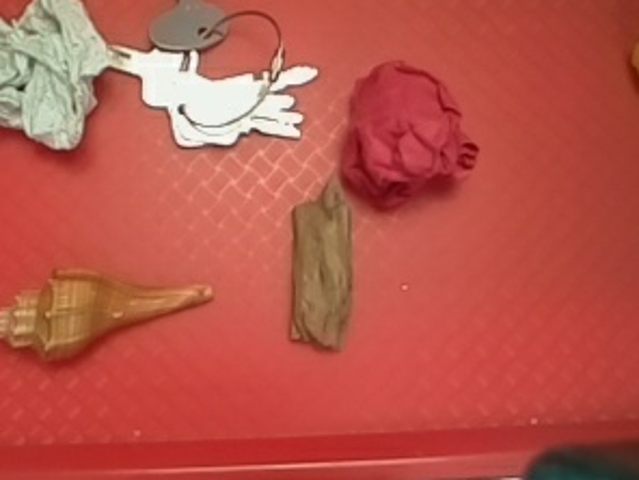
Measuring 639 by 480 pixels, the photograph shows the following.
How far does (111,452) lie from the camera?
10.05 inches

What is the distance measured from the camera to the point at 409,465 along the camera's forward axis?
255 mm

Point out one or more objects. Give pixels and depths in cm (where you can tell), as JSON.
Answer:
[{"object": "wire ring", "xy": [216, 76]}, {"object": "red textured plastic tray", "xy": [251, 468], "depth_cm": 25.1}]

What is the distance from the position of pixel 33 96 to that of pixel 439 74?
6.13 inches

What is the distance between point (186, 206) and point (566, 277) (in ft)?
0.495

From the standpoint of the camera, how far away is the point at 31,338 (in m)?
0.246

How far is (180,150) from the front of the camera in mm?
278

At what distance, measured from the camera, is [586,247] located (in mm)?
288

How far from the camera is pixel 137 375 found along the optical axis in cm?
26.4

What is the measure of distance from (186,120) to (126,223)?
0.046 m

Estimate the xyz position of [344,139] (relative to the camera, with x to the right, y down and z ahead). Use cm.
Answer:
(1.0, -3.9, 28.4)

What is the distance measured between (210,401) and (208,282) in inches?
1.79

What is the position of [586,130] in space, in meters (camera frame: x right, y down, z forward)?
(0.106, -0.044, 0.295)

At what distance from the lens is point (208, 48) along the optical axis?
11.12 inches

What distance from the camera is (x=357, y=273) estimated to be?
0.277 m
